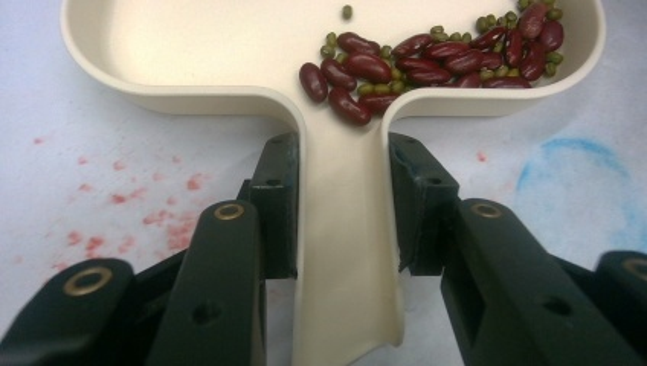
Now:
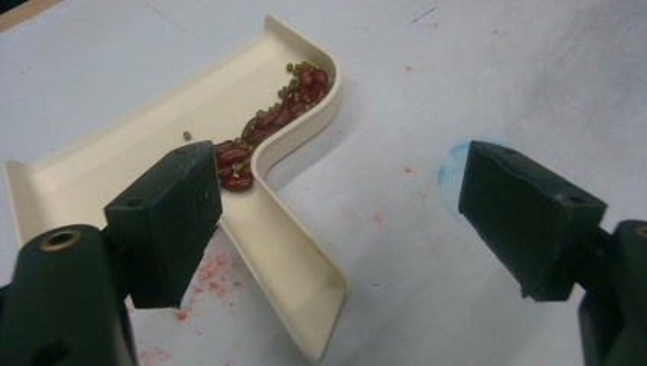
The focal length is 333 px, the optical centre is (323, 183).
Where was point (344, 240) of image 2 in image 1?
[376, 236]
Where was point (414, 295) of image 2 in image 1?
[452, 332]
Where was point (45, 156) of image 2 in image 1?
out of view
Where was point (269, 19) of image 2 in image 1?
out of view
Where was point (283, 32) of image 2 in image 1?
out of view
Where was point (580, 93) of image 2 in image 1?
out of view
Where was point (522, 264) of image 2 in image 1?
on the gripper
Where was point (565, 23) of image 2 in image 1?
out of view
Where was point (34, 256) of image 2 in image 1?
on the gripper
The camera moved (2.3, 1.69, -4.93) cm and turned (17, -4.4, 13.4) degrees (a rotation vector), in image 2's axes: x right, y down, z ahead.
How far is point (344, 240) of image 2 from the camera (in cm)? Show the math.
In image 1: (376, 236)
Lens distortion: small
Without the rotation = (376, 236) rotated by (-17, 4.4, -13.4) degrees = (433, 327)
Shift in x = 433 - 344 = 89 px
Pixels from centre = 433 - 323 = 110 px
Depth = (focal length · move right - pixels from centre · move ahead) / shift = (333 · 2.3 - 110 · (-4.93)) / 89 = (765.9 - (-542.3)) / 89 = 1308.2 / 89 = 14.7 cm
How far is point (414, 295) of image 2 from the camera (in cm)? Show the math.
In image 1: (452, 332)
Lens distortion: small
Without the rotation = (452, 332) rotated by (-17, 4.4, -13.4) degrees = (564, 433)
Shift in x = 564 - 414 = 150 px
Pixels from centre = 564 - 323 = 241 px
Depth = (focal length · move right - pixels from centre · move ahead) / shift = (333 · 2.3 - 241 · (-4.93)) / 150 = (765.9 - (-1188.13)) / 150 = 1954.03 / 150 = 13.0 cm
